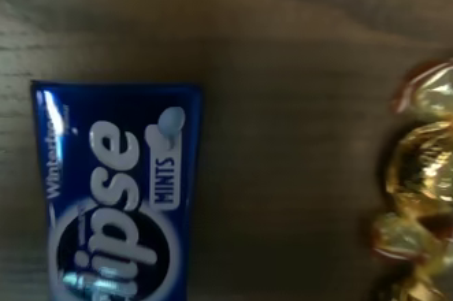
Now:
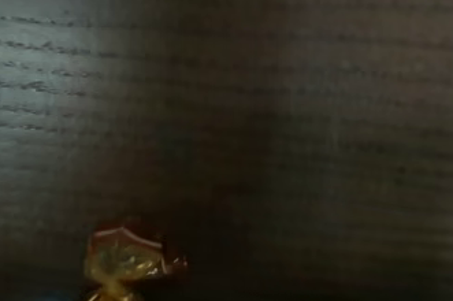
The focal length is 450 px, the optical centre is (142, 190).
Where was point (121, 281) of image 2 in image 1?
out of view
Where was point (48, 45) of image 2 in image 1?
out of view
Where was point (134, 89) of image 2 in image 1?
out of view
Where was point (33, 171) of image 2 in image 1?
out of view
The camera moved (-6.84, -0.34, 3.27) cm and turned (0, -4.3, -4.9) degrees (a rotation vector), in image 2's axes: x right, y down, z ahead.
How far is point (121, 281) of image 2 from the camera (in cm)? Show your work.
In image 1: out of view, so can't triangulate
Depth ~ 9.2 cm
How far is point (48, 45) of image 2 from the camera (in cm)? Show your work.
In image 1: out of view, so can't triangulate
Depth ~ 8.9 cm
